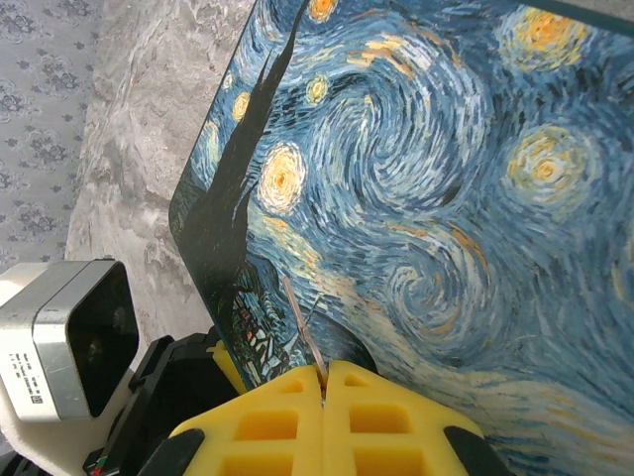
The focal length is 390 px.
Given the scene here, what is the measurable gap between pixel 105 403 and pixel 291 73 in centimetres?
12.4

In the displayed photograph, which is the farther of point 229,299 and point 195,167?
point 195,167

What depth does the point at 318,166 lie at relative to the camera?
0.359 ft

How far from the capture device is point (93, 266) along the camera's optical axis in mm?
137

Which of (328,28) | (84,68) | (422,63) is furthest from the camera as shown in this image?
(84,68)

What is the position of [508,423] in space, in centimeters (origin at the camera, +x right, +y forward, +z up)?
(3.5, 7.0, -3.4)

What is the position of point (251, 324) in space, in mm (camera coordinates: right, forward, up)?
(-22, 128, -28)

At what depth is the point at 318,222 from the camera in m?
0.108

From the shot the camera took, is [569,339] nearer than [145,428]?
Yes

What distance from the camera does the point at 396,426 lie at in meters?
0.072

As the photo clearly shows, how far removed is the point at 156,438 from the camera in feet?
0.493

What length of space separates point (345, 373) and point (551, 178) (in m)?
0.056

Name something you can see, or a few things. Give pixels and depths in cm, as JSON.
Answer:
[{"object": "key", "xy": [300, 322], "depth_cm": 10.6}, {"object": "swirling blue-and-yellow lid", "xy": [416, 169], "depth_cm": 8.8}]

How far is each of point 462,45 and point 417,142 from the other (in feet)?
0.073

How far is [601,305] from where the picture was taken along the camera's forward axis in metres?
0.062

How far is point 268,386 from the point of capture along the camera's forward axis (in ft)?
0.261

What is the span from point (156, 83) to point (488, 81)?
0.401m

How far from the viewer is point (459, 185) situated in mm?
81
